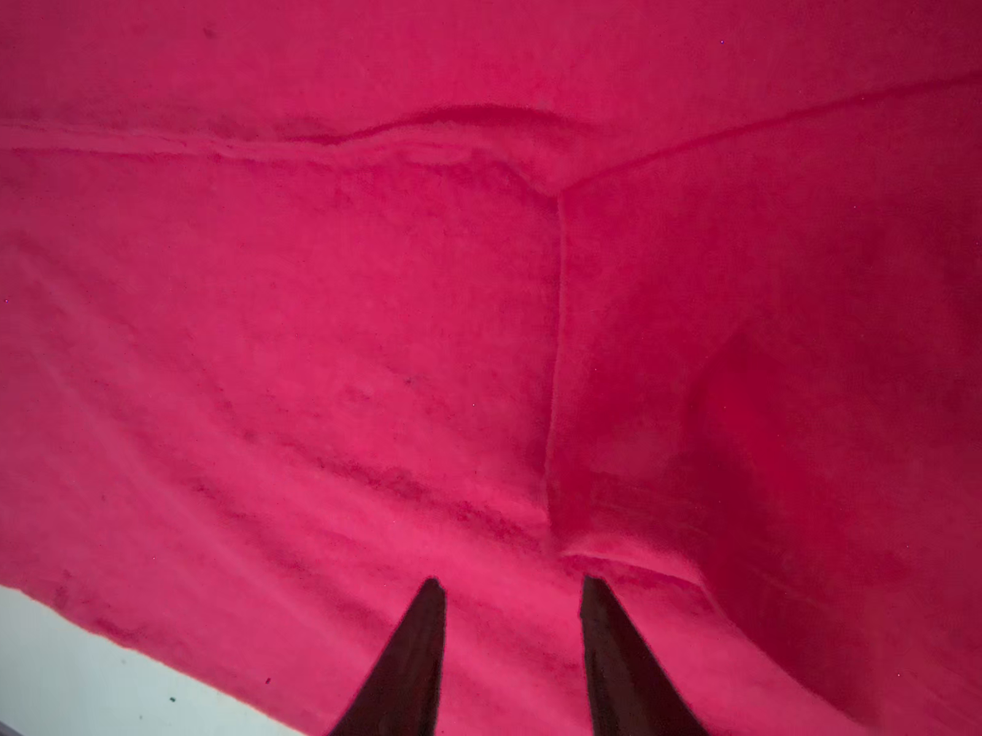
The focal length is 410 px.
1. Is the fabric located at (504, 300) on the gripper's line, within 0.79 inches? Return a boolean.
false
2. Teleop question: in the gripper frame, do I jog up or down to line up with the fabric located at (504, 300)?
up
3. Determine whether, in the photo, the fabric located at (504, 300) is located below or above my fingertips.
above
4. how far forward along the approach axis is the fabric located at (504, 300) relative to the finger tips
approximately 0.056 metres
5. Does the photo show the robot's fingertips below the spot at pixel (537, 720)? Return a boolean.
false
